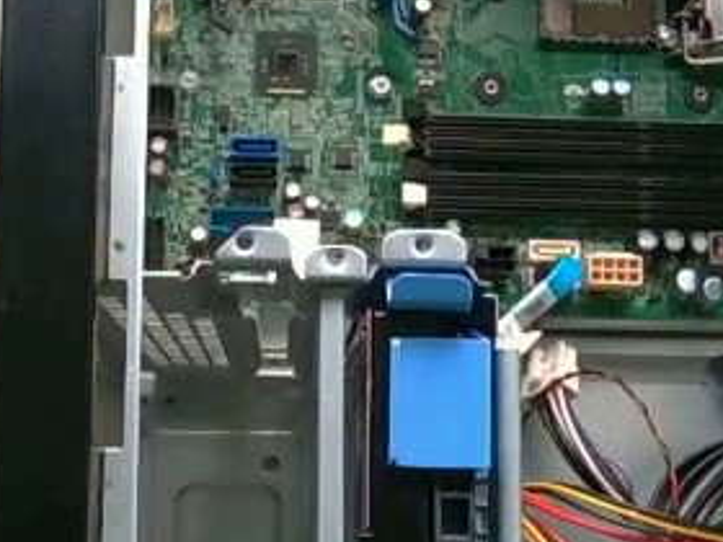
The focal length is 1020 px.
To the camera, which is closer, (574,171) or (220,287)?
(220,287)

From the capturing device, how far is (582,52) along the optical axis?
37.4 centimetres

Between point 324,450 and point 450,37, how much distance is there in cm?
20.9

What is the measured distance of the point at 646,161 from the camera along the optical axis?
1.182 feet

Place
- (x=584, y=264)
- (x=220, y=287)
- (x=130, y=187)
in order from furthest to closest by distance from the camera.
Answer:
(x=584, y=264), (x=220, y=287), (x=130, y=187)

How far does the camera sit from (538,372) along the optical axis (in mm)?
345

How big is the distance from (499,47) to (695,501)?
0.17 m

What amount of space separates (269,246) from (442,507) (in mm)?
63

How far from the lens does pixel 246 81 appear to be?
1.187ft

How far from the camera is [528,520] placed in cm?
29.5

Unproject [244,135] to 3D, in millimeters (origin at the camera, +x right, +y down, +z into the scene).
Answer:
(-40, -45, 357)

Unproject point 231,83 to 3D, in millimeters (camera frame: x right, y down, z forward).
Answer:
(-45, -63, 361)

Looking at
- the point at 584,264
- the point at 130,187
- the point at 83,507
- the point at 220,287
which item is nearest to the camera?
the point at 83,507

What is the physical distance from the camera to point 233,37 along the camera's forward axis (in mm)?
365

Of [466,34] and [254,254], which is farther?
[466,34]

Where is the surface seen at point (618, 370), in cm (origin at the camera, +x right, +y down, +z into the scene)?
(9.0, 3.5, 36.0)

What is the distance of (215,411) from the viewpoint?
0.35 metres

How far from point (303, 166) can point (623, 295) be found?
0.12 m

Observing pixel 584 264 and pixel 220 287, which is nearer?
pixel 220 287

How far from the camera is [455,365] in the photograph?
0.673 ft

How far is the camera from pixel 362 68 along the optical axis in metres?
0.37

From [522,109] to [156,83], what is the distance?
126 millimetres

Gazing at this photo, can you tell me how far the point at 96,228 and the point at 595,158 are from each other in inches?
8.46
